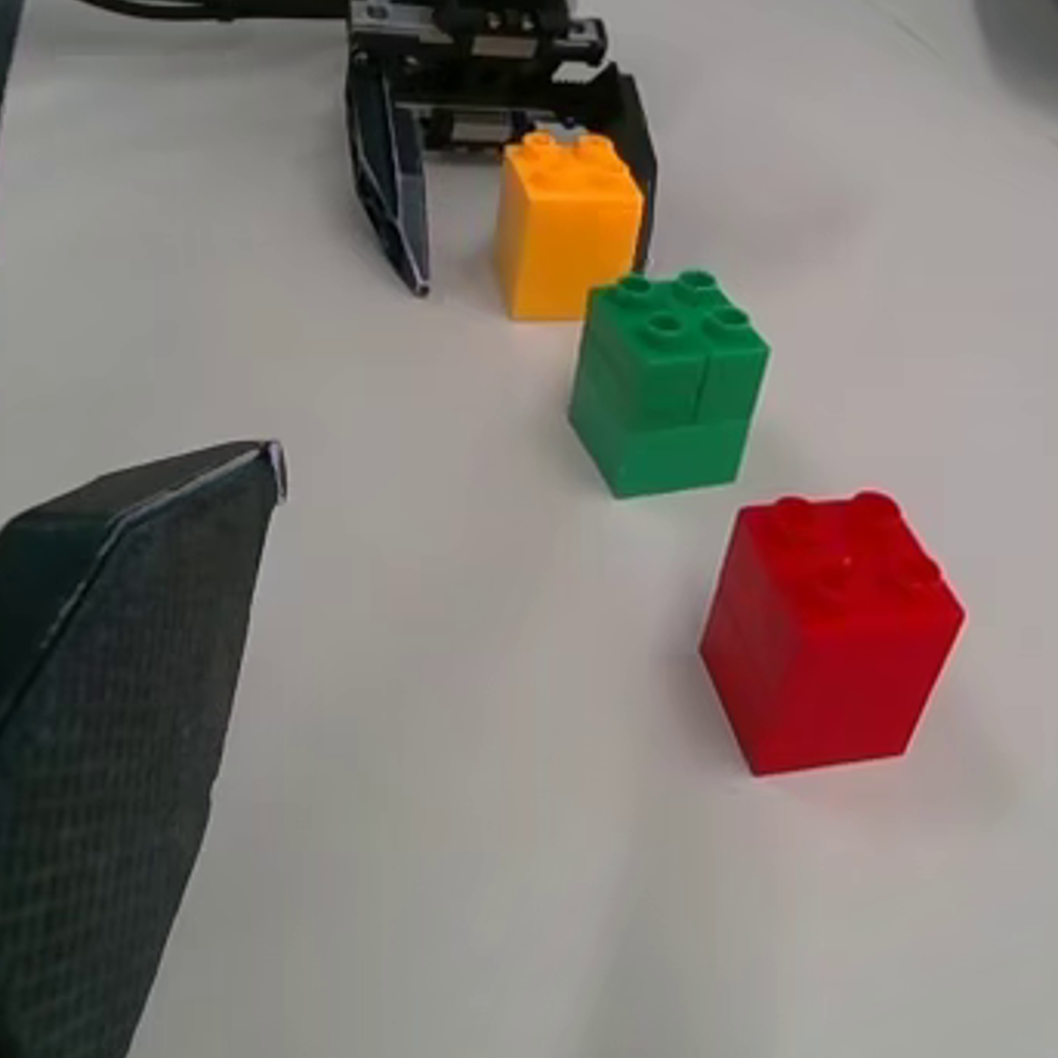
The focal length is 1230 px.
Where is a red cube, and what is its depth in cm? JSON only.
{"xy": [837, 627], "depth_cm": 19.5}
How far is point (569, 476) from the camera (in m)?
0.271
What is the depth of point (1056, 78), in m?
0.587
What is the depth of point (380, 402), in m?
0.280
